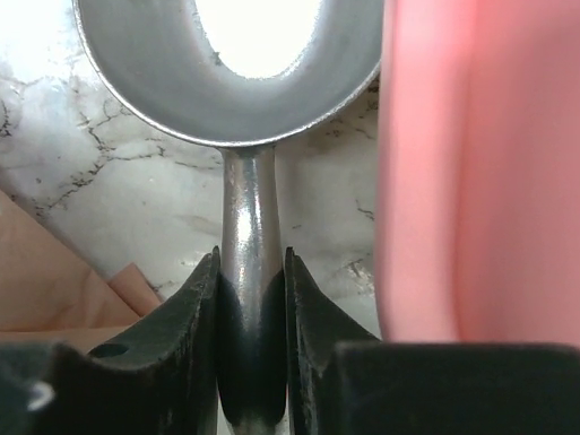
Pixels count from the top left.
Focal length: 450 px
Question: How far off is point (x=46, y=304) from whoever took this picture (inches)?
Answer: around 5.3 inches

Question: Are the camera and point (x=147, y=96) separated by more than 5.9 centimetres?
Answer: yes

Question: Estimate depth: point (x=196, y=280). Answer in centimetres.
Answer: around 12.0 centimetres

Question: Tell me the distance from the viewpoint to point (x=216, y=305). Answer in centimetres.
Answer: around 12.2 centimetres

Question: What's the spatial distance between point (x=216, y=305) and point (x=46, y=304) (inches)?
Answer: around 2.2 inches

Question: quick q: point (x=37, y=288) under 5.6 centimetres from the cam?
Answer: no

